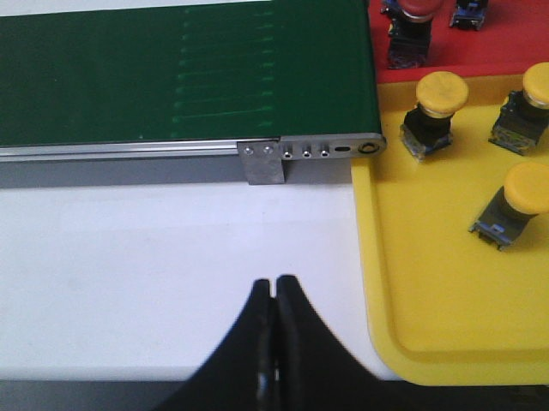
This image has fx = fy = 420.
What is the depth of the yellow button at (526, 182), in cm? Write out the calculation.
Actual size ≈ 3.5 cm
Opposite edges: (526, 162), (526, 213)
Size in the image = 213 - 162 = 51 px
Depth = focal length × actual size / size in the image = 420 × 3.5 / 51 = 28.8 cm
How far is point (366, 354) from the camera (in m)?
0.308
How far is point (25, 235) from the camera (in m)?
0.386
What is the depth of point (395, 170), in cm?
37.6
